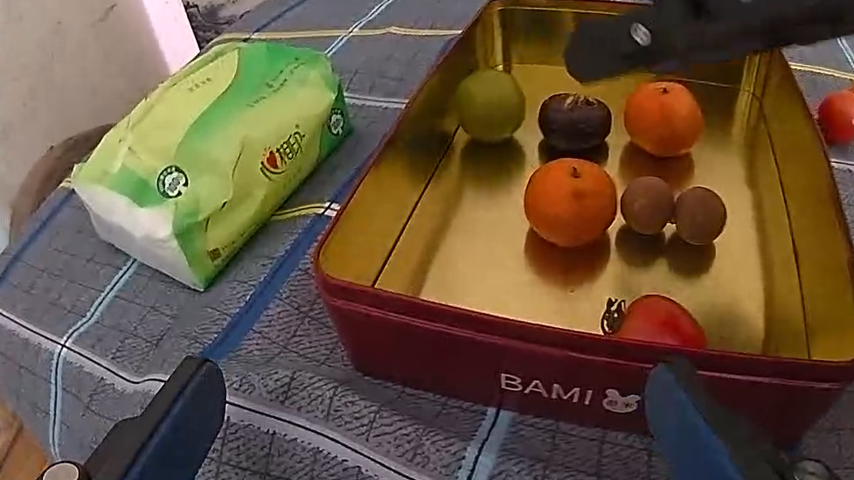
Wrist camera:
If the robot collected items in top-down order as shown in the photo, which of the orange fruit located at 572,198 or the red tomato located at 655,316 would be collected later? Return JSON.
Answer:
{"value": "the red tomato"}
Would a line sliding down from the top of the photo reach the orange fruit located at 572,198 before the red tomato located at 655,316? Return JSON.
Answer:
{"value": "yes"}
